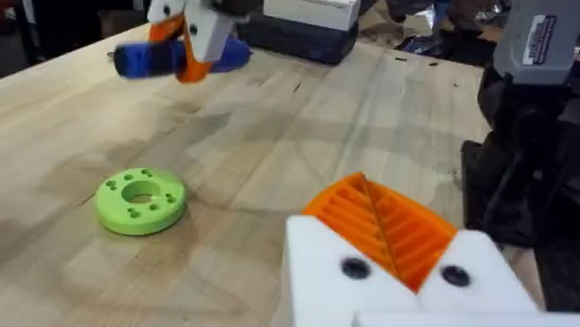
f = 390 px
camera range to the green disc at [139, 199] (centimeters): 40.0
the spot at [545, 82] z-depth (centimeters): 40.6
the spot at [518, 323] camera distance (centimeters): 8.8
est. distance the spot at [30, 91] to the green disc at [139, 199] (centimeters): 32.4
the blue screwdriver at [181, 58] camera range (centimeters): 41.7
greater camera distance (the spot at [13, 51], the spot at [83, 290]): spot at [13, 51]
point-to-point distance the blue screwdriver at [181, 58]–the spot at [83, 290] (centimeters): 24.9
